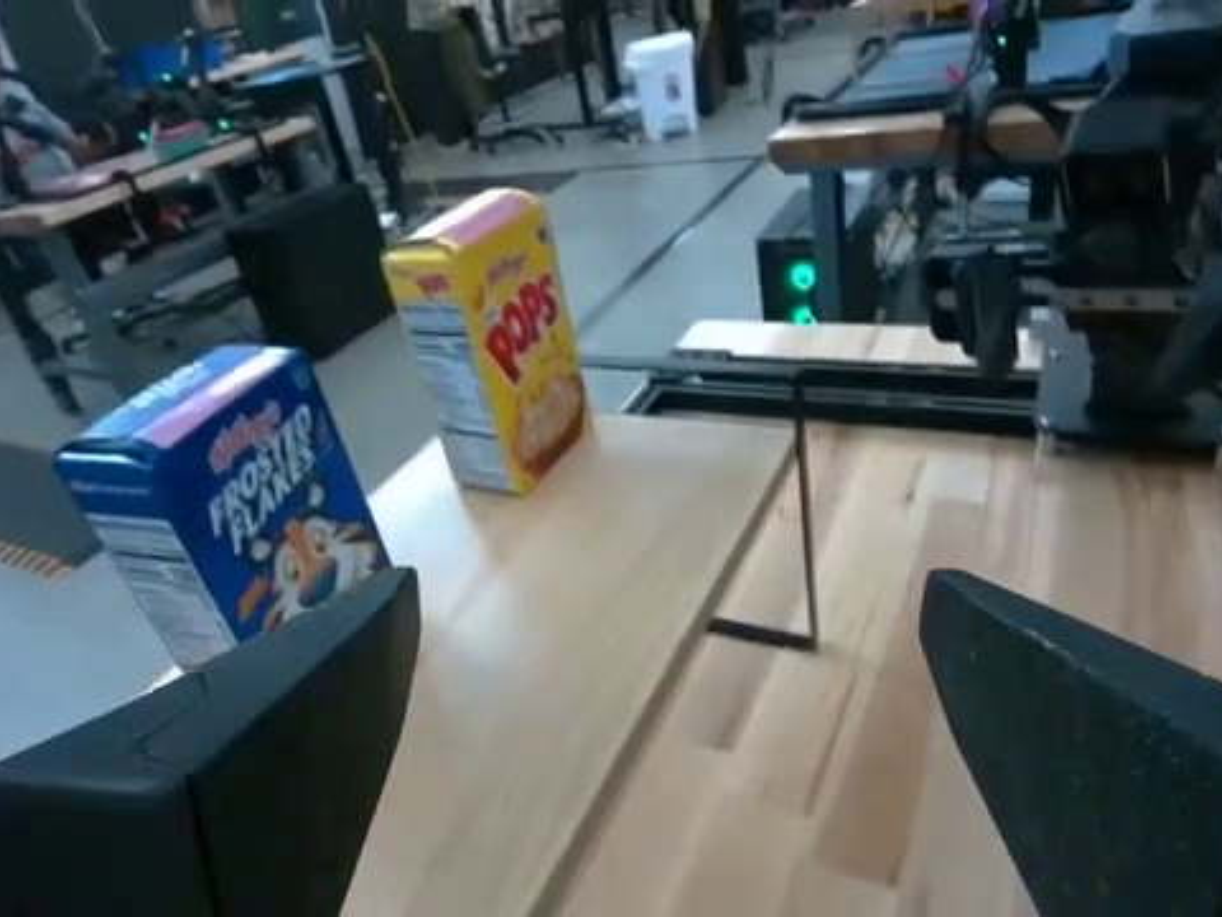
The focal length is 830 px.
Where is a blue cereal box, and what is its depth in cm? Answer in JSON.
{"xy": [207, 475], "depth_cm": 24.1}
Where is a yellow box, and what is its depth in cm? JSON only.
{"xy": [474, 271], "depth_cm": 34.8}
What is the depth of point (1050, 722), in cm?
8.0
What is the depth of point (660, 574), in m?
0.33
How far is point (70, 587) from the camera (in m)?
2.29
